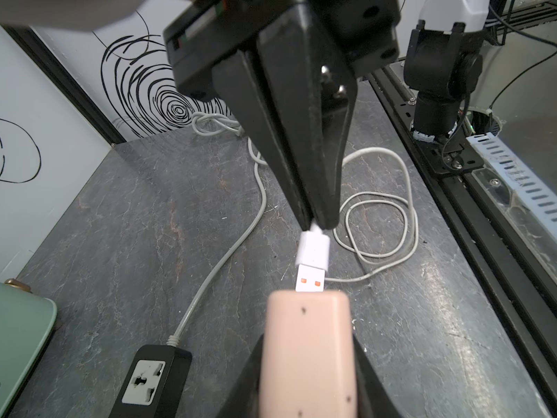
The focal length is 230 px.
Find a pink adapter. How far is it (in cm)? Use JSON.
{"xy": [306, 344], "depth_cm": 6.5}
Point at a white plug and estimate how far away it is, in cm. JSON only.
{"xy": [314, 250], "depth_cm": 10.3}
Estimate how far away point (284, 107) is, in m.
0.09
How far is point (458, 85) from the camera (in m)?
0.30
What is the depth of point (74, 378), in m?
0.28
